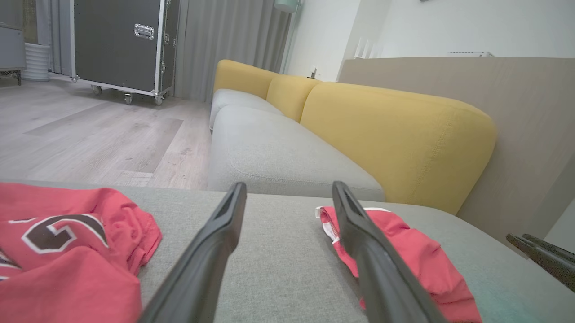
Point (246, 127) and the black wheeled case @ (121, 44): which one is nearer to the camera?
1. the black wheeled case @ (121, 44)
2. point (246, 127)
2
Estimate how far from the lens point (273, 28) is.
1. 5.9 m
2. 3.2 m
2
Compute the depth of point (65, 11) in camera coordinates.
1. 2.3 m
2. 5.0 m
1
